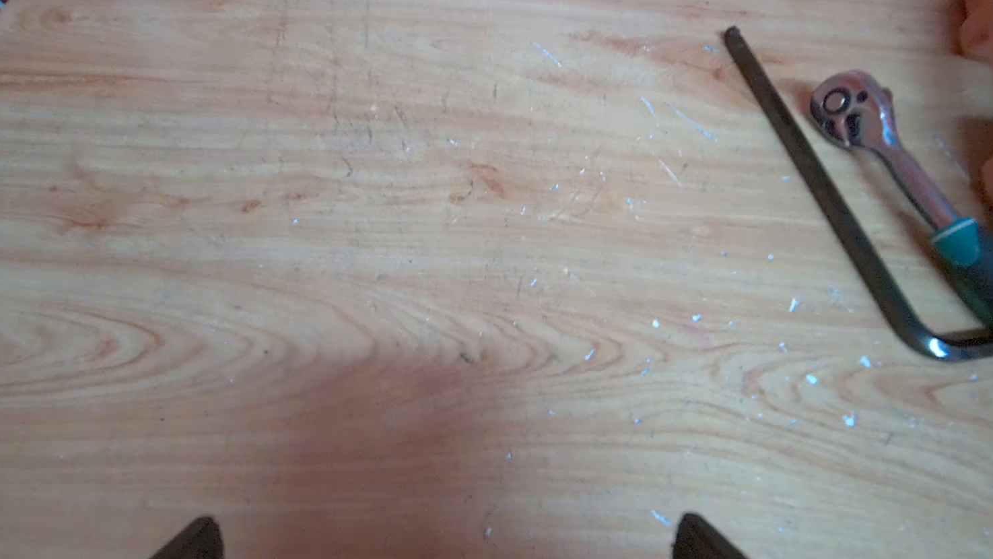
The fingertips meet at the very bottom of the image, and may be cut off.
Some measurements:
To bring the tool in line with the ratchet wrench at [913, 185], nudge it right.
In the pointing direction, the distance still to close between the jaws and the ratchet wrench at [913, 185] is 146mm.
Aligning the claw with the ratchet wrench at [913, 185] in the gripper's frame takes 220mm right and 30mm up.
